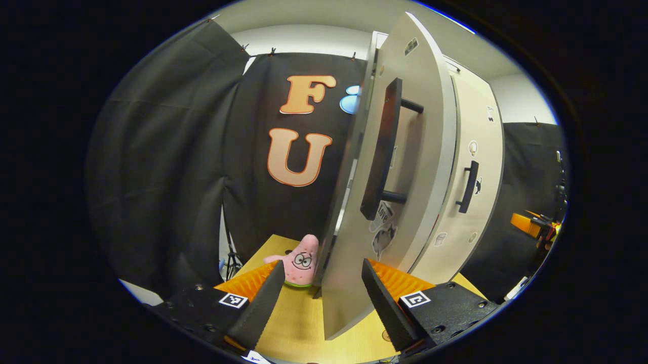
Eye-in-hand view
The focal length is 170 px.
closer one? point column 268, row 79 / the plush toy located at column 302, row 262
Answer: plush toy located at column 302, row 262
How far from the camera would you say point column 219, row 212 is (cm)?
Answer: 73.0
How far from the camera would you say point column 315, row 254 is (cm)?
Answer: 47.1
Can you tell how far point column 297, row 133 is from the camera (cm)?
Answer: 77.4
In terms of distance from the camera, does point column 231, row 286 exceed point column 270, row 179? Answer yes or no.
Answer: no
Give the depth of point column 358, row 74 relative to the camera. Answer in cm.
Answer: 71.2
